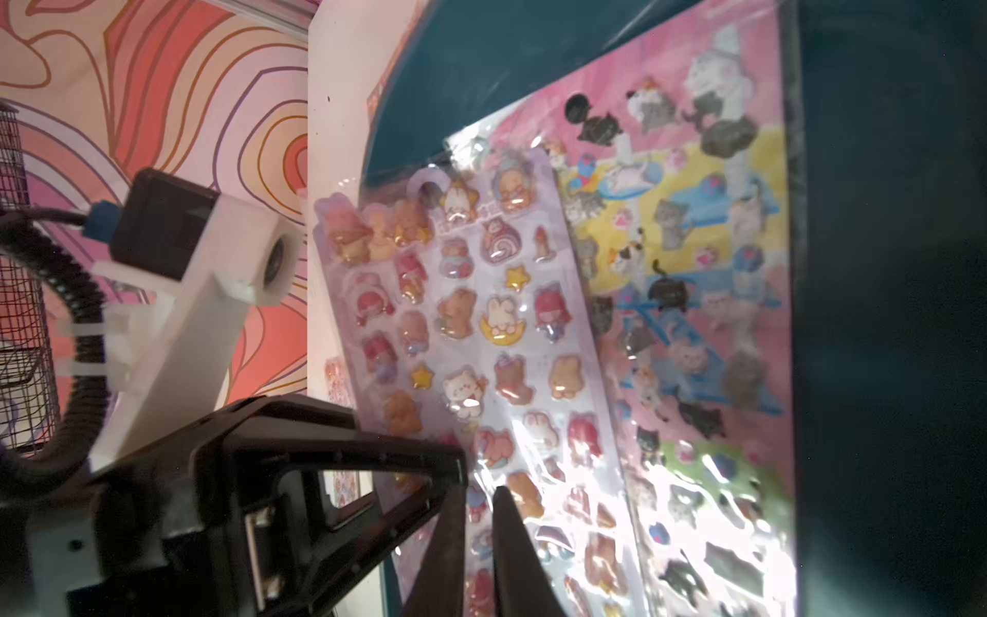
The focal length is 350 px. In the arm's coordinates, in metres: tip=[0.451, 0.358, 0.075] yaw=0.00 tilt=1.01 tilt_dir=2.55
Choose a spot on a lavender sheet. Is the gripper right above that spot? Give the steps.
Lavender sheet: pixel (479, 330)
Going straight down, the gripper lands at: (594, 460)
Error right in the picture ~ -0.027 m
Error up in the picture ~ 0.044 m
Picture right, in the arm's axes = (cos(yaw), sin(yaw)) = (cos(0.00), sin(0.00)) = (1.000, 0.000)
Picture up, in the arm's axes = (-sin(yaw), cos(yaw)) = (0.000, 1.000)
Move = error right * picture right + error up * picture up = -0.027 * (1.000, 0.000) + 0.044 * (0.000, 1.000) = (-0.027, 0.044) m
Target = tip + move = (0.451, 0.358) + (-0.027, 0.044) = (0.424, 0.402) m
Length of the move = sqrt((-0.027)**2 + 0.044**2) = 0.052 m
Lined up (within 0.02 m)? 0.052 >= 0.02, so no
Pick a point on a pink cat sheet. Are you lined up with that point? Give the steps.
Pink cat sheet: pixel (694, 266)
Going straight down, the gripper lands at: (594, 460)
Error right in the picture ~ 0.037 m
Error up in the picture ~ 0.062 m
Picture right, in the arm's axes = (cos(yaw), sin(yaw)) = (cos(0.00), sin(0.00)) = (1.000, 0.000)
Picture up, in the arm's axes = (-sin(yaw), cos(yaw)) = (0.000, 1.000)
Move = error right * picture right + error up * picture up = 0.037 * (1.000, 0.000) + 0.062 * (0.000, 1.000) = (0.037, 0.062) m
Target = tip + move = (0.451, 0.358) + (0.037, 0.062) = (0.488, 0.420) m
Length of the move = sqrt(0.037**2 + 0.062**2) = 0.072 m
Lined up (within 0.02 m)? 0.072 >= 0.02, so no
